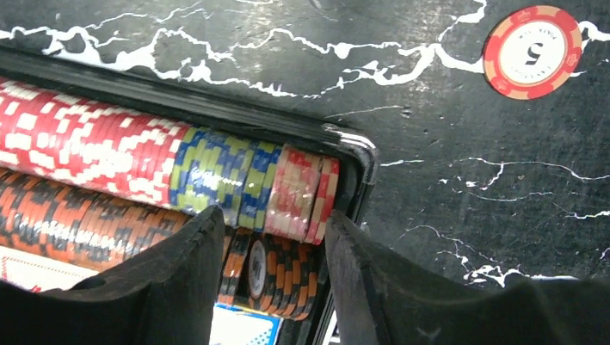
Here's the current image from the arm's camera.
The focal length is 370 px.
Measured from the camera, point (569, 127) is 7 inches away.
Measured from the camera, point (202, 154) is 6 inches away.
Measured from the camera, point (441, 238) is 8 inches away.
Measured from the camera, point (291, 130) is 6 inches away.
Measured from the camera, point (354, 288) is 4 inches away.
Measured from the camera, point (254, 316) is 8 inches away.
